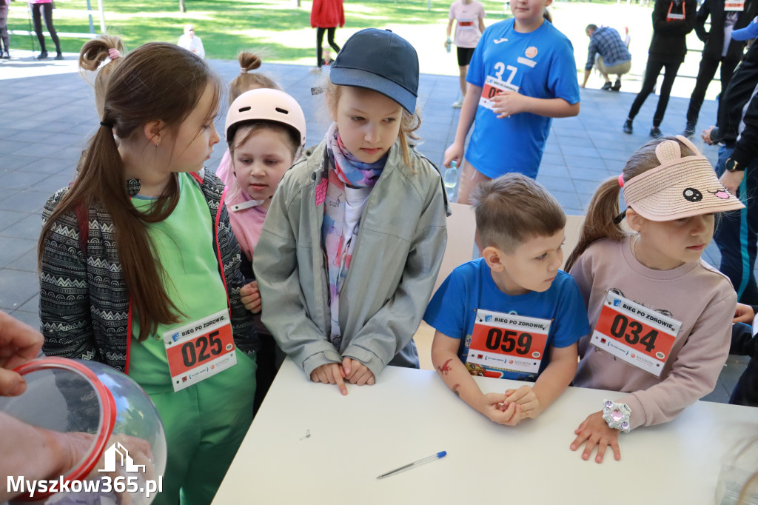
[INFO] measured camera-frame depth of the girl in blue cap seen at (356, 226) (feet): 5.0
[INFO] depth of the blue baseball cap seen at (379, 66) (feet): 4.5
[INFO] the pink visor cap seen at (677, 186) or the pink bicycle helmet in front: pink visor cap
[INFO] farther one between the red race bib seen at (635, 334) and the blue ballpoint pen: red race bib
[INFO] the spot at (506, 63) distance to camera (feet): 7.9
